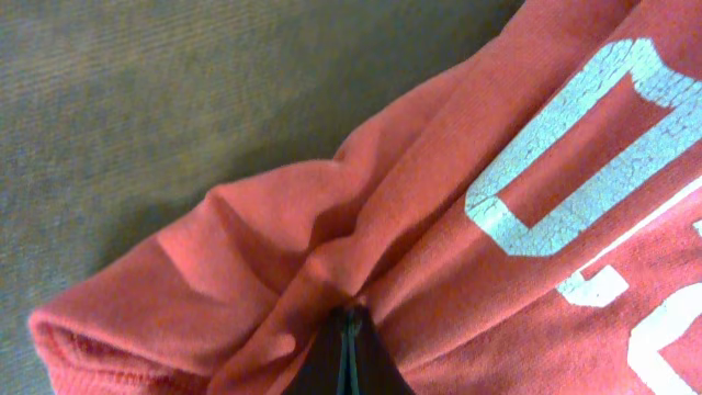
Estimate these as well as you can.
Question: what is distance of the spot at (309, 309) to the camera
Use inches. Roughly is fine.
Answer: about 4in

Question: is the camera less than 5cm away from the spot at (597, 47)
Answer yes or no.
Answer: no

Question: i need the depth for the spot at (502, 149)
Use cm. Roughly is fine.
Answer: about 10cm

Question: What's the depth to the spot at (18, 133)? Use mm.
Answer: about 90mm

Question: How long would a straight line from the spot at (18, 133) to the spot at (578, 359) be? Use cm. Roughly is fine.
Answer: about 16cm

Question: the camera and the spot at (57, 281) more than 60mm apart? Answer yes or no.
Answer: yes

